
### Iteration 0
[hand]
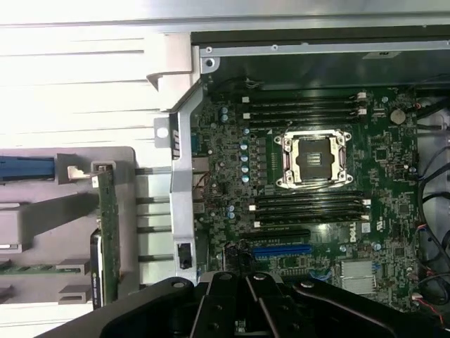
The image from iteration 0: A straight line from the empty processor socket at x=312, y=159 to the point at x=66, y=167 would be 31.3 cm long.

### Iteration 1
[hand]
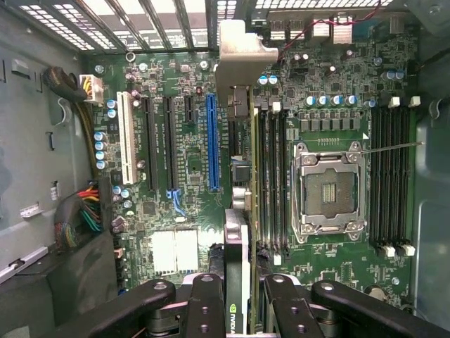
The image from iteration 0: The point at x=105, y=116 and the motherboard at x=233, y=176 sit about 18.9 cm from each other.
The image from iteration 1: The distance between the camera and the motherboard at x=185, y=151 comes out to 27.4 cm.
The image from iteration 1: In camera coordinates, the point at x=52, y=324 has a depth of 16.6 cm.
